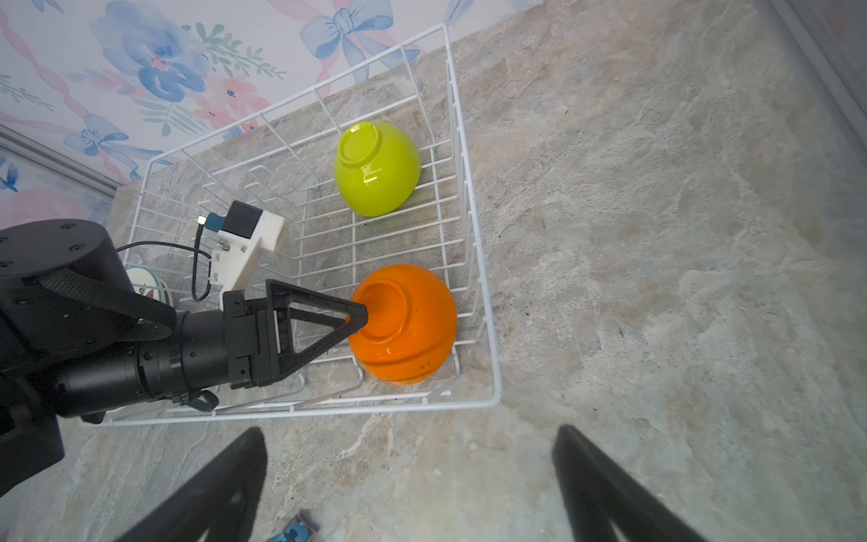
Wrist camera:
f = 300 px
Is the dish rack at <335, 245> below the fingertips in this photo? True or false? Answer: False.
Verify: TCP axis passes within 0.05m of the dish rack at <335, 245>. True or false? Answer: False.
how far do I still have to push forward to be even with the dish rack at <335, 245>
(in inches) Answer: Approx. 13in.
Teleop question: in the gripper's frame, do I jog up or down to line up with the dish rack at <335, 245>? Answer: You'd move down.
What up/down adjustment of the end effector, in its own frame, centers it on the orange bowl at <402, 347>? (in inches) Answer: It's 3in down.
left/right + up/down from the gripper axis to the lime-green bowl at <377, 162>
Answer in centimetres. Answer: It's 3cm left and 4cm up.
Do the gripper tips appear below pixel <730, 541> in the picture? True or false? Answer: False.
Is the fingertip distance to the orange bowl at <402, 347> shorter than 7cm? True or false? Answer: False.
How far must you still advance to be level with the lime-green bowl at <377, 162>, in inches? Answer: Roughly 11in.
